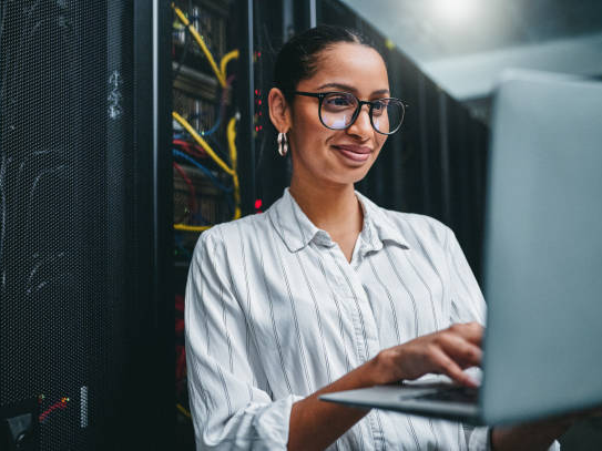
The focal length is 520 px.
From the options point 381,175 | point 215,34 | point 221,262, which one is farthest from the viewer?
point 381,175

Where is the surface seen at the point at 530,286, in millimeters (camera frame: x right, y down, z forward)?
(179, 47, 411)

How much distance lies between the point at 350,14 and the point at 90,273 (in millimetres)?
1412

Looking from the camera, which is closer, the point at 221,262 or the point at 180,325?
the point at 221,262

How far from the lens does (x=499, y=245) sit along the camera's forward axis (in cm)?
40

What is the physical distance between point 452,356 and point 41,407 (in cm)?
62

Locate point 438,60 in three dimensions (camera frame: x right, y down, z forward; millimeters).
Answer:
(1501, -1805, 5755)

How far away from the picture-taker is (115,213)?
977 mm

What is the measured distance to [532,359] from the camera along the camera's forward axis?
41 cm

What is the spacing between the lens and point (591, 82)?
450mm

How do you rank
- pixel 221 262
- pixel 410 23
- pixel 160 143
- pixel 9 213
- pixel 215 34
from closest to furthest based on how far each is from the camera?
1. pixel 9 213
2. pixel 221 262
3. pixel 160 143
4. pixel 215 34
5. pixel 410 23

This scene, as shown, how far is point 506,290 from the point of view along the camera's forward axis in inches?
15.8

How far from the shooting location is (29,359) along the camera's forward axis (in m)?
0.77

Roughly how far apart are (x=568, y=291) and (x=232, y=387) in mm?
503

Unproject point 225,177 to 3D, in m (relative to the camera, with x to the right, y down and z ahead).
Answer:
(-0.19, -0.12, 1.35)

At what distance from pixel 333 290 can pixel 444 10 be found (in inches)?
166

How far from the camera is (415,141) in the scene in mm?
2582

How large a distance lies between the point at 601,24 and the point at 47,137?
5.56 meters

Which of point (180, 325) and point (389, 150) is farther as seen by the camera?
point (389, 150)

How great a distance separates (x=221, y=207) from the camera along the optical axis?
1.33m

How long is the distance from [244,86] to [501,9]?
3.96 meters

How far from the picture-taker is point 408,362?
0.57m

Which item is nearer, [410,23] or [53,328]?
[53,328]
